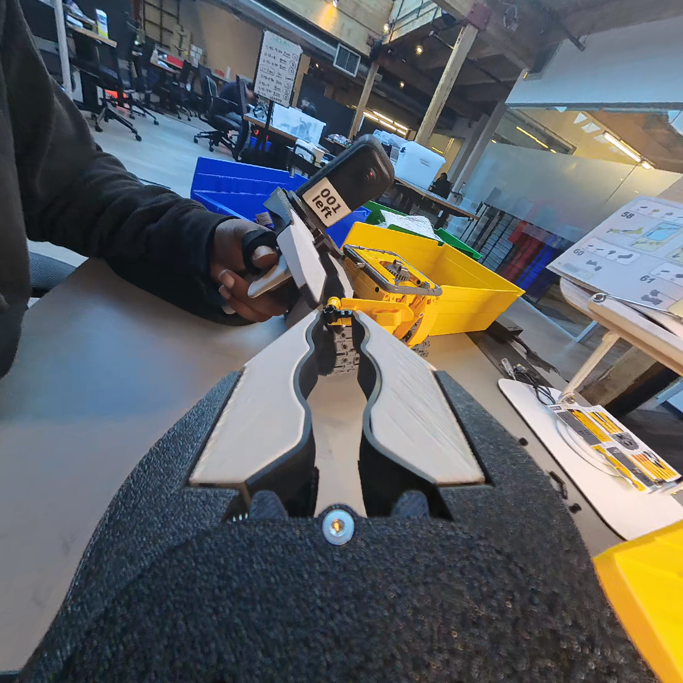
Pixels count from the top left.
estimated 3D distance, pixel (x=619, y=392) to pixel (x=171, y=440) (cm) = 275.3
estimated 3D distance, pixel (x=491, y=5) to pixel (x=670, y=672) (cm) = 642.6
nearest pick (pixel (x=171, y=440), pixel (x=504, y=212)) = pixel (x=171, y=440)
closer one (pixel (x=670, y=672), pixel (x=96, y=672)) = pixel (x=96, y=672)
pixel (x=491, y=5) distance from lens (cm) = 396.2
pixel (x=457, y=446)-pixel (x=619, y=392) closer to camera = pixel (x=457, y=446)
